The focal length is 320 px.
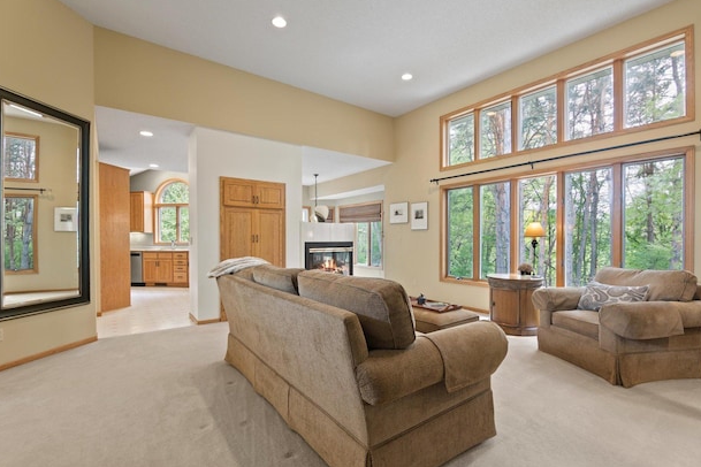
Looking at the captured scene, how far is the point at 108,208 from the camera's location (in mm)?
5307

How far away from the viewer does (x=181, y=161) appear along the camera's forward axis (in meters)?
6.12

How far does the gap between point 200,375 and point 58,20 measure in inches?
148

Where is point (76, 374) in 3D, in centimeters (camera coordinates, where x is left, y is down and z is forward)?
(230, 119, 275)

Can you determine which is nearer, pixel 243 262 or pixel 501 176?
pixel 243 262

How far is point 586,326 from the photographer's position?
2.68 metres

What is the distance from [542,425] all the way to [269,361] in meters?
1.73

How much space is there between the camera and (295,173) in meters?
5.22

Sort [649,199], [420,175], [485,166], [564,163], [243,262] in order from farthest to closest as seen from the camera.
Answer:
[420,175] → [485,166] → [564,163] → [649,199] → [243,262]

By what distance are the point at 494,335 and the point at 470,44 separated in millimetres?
3695

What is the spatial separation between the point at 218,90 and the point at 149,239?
6001 mm

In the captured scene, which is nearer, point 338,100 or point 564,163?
point 564,163

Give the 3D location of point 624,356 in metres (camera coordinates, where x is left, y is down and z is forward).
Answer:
(-2.08, 0.93, 2.41)

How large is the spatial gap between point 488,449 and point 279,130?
4615 millimetres

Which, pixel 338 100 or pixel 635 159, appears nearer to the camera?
pixel 635 159

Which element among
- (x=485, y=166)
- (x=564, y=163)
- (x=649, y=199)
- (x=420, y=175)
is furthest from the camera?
(x=420, y=175)

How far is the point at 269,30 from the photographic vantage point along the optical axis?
371 centimetres

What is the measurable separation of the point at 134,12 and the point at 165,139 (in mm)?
1764

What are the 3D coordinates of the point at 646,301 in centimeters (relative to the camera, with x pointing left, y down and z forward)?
(-237, 55, 254)

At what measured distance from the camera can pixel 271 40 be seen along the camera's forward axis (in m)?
3.90

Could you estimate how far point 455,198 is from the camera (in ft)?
18.0

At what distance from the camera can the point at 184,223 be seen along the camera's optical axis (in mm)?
8728

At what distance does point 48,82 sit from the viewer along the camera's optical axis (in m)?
3.25
